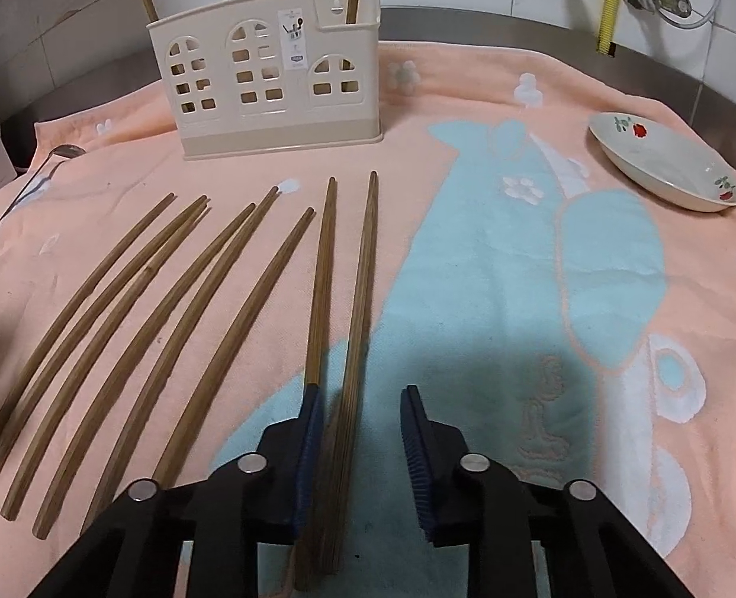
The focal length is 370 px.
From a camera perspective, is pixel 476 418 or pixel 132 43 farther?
pixel 132 43

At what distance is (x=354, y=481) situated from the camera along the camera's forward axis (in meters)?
0.118

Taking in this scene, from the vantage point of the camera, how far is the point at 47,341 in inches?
6.25

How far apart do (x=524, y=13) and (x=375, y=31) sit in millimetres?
230

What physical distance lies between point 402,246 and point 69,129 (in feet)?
1.773

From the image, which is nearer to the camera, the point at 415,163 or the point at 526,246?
the point at 526,246

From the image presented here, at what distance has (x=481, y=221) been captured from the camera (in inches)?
8.50

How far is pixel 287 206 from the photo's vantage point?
233 millimetres

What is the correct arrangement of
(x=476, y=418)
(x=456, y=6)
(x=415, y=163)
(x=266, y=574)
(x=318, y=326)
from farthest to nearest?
1. (x=456, y=6)
2. (x=415, y=163)
3. (x=318, y=326)
4. (x=476, y=418)
5. (x=266, y=574)

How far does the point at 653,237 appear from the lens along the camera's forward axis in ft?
0.674

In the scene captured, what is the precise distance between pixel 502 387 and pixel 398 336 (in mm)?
51

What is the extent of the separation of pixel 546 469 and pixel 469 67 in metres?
0.387

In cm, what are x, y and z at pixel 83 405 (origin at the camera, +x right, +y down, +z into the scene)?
(-14.0, 5.3, 13.4)

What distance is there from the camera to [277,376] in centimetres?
14.8

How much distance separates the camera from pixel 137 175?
294 millimetres

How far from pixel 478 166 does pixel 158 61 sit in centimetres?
28.7

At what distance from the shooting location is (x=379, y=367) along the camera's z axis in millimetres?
150

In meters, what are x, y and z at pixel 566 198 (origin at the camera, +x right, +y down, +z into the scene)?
(0.149, -0.075, 0.236)

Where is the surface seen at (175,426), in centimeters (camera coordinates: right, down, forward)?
(-8.1, 5.3, 13.2)

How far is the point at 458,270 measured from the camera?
187 millimetres

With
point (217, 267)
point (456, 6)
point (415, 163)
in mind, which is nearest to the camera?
point (217, 267)

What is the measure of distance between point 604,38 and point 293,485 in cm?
50.8

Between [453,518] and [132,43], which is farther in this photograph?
[132,43]
